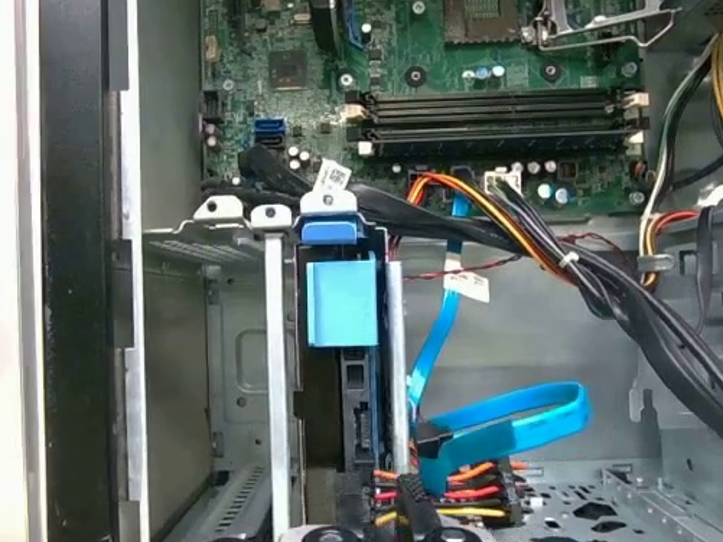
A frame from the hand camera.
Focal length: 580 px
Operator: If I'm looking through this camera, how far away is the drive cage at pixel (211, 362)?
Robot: 327mm
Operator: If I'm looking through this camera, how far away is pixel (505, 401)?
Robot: 205mm
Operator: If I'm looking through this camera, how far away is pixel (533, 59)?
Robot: 322mm
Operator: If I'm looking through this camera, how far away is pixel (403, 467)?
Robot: 181mm
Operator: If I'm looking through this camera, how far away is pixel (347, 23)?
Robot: 301mm
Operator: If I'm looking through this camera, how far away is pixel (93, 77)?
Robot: 162mm
